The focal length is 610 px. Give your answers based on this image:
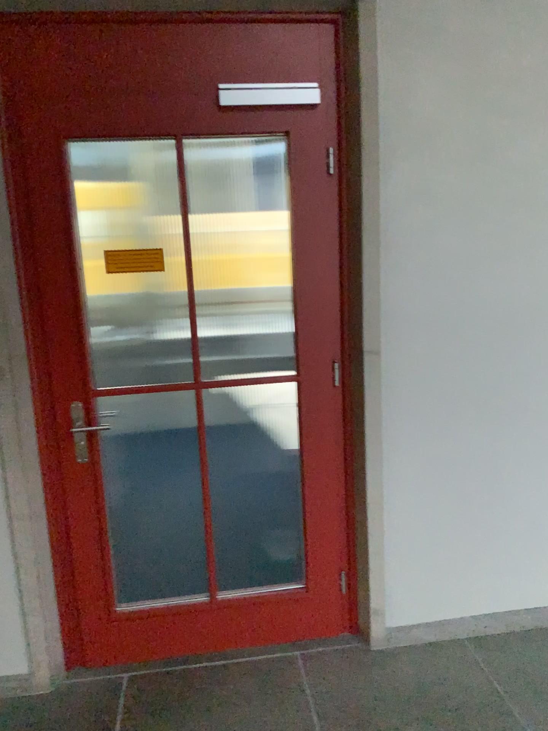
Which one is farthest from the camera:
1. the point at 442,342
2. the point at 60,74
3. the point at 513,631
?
the point at 513,631

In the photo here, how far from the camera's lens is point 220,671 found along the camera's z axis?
233 centimetres

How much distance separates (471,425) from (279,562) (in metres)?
0.93

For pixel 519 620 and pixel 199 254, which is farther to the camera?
pixel 519 620

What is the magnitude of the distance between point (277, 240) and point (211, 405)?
0.65m

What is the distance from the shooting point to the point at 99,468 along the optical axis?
2.24 m

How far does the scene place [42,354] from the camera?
2152mm

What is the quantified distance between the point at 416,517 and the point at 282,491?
0.55m

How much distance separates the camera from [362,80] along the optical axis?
2039 mm

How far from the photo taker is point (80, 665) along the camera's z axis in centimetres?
238

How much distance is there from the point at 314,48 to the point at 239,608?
6.94 ft

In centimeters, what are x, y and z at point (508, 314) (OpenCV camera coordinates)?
(89, -16, 229)

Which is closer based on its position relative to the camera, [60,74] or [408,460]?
[60,74]

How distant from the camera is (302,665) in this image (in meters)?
2.33

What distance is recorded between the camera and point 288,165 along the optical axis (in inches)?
84.6

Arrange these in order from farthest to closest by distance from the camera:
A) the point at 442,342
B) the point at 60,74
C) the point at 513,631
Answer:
the point at 513,631, the point at 442,342, the point at 60,74

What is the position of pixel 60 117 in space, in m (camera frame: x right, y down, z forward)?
(-0.71, -0.80, 2.02)

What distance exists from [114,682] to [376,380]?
151cm

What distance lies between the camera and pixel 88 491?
2254 mm

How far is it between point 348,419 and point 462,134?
111 centimetres

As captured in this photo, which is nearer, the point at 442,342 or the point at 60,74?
the point at 60,74

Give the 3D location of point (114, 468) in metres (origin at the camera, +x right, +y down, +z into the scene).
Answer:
(-0.59, 0.41, 2.25)

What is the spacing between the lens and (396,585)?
2.44m
